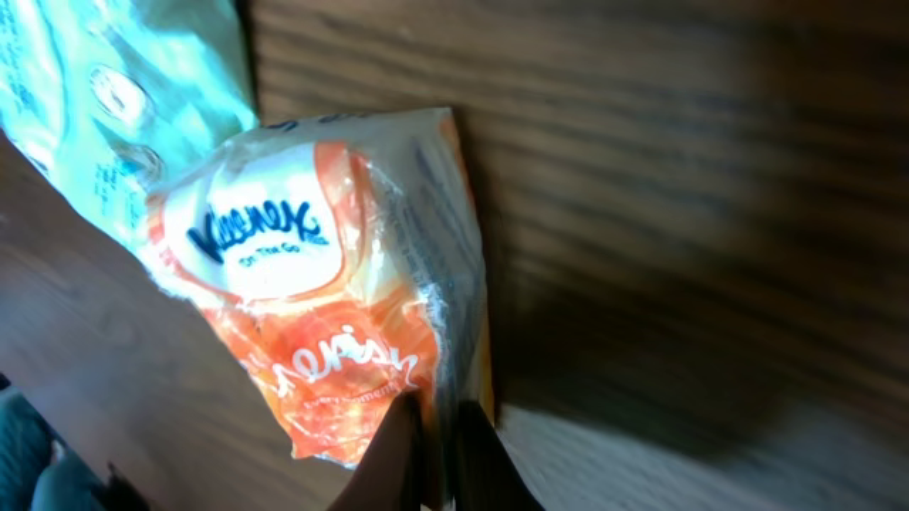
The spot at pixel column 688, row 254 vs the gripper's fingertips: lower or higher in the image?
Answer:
Higher.
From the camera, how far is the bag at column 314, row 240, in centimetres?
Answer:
~7.4 cm.
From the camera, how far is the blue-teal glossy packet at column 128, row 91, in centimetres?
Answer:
~9.8 cm.
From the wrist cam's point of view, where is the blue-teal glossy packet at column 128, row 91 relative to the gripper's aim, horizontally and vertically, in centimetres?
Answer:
Left 6.9 cm and up 6.2 cm.
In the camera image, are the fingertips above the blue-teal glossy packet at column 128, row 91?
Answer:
No.
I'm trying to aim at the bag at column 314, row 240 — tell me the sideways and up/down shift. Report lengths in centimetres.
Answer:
Left 2.2 cm and up 4.2 cm.
